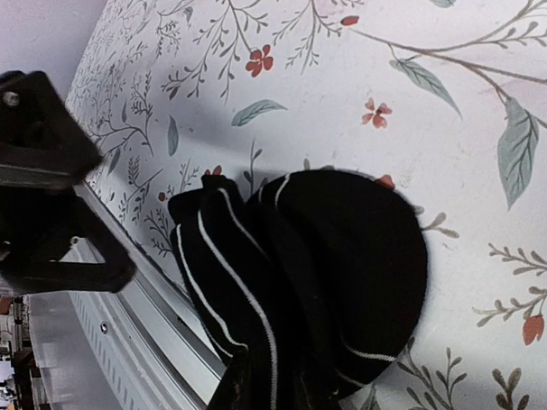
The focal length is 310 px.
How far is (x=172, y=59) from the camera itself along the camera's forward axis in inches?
7.83

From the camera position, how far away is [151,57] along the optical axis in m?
0.23

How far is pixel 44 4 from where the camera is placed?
0.45 meters

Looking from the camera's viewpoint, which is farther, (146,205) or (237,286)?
(146,205)

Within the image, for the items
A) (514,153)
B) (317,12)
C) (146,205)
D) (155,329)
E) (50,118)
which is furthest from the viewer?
(146,205)

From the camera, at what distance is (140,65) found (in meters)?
0.24

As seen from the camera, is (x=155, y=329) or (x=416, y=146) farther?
(x=155, y=329)

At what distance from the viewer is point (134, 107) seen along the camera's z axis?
0.23 meters

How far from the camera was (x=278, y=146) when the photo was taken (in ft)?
0.39

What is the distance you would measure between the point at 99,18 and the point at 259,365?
747 millimetres

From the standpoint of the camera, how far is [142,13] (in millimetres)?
290

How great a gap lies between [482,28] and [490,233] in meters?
0.07

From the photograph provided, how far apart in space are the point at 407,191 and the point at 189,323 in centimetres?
11.7

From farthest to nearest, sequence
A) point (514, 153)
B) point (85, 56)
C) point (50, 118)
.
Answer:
point (85, 56) > point (50, 118) > point (514, 153)

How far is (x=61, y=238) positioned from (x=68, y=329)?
9.61 inches

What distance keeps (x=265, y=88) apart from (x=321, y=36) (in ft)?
0.11

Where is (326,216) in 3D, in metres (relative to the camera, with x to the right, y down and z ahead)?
(0.017, 0.004, 0.097)

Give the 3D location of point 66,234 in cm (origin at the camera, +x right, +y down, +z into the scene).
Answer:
(-11.3, 1.6, 14.1)

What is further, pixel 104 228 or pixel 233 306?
pixel 104 228

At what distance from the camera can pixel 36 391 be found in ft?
1.53

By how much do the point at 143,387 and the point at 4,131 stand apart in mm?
167

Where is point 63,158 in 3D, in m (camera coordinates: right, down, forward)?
(-0.064, -0.014, 0.078)

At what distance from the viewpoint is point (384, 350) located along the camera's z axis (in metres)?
0.08
